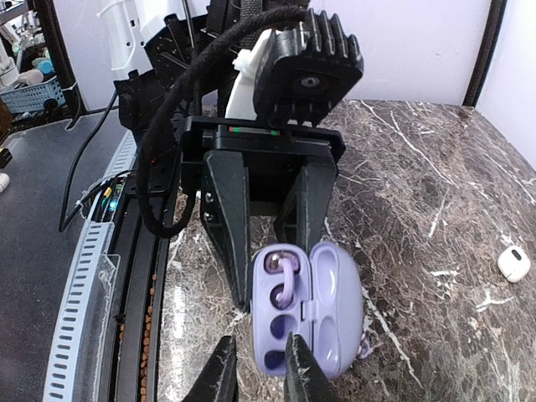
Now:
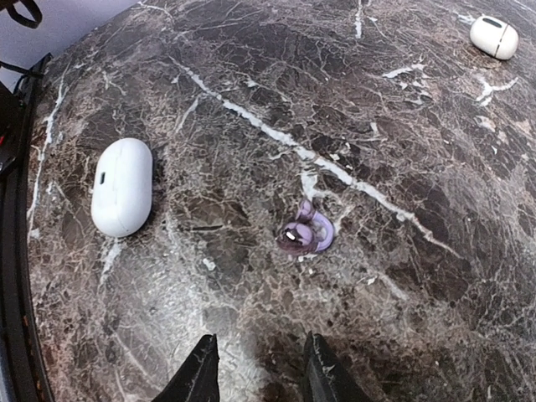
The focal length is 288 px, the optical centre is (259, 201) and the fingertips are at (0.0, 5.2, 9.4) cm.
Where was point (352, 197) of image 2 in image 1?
[384, 339]
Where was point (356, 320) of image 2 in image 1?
[362, 396]
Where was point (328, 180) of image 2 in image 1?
[377, 325]
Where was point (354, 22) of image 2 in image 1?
[432, 221]
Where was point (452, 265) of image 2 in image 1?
[416, 389]
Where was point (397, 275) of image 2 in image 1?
[388, 383]
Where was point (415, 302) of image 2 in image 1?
[391, 399]
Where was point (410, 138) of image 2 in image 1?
[426, 318]
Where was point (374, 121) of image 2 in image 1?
[413, 301]
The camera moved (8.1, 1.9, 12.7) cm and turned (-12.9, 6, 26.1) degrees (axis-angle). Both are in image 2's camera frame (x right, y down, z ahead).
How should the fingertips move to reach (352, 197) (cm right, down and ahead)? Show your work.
In image 1: (384, 339)
Lens distortion: too large to triangulate
Estimated depth ≈ 14.2 cm
Right of the camera = (x − centre x) × depth / focal length = (352 − 259) × 14.2 / 288 = 4.6 cm
Down from the camera = (y − centre y) × depth / focal length = (197 − 201) × 14.2 / 288 = -0.2 cm
From the fingertips = (right, down, depth) − fingertips = (4.6, -0.2, 14.2) − (0.0, 5.2, 9.4) = (4.6, -5.4, 4.8) cm
Would the fingertips close on that exact spot? no
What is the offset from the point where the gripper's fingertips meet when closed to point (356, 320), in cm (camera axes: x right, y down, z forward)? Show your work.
In image 1: (362, 396)
Lens distortion: too large to triangulate
Estimated depth ≈ 11.5 cm
Right of the camera ≈ 4.3 cm
Down from the camera ≈ 5.2 cm
From the fingertips = (right, down, depth) − fingertips = (4.3, 5.2, 11.5) − (0.0, 5.2, 9.4) = (4.3, 0.0, 2.1) cm
Would the fingertips close on that exact spot? no
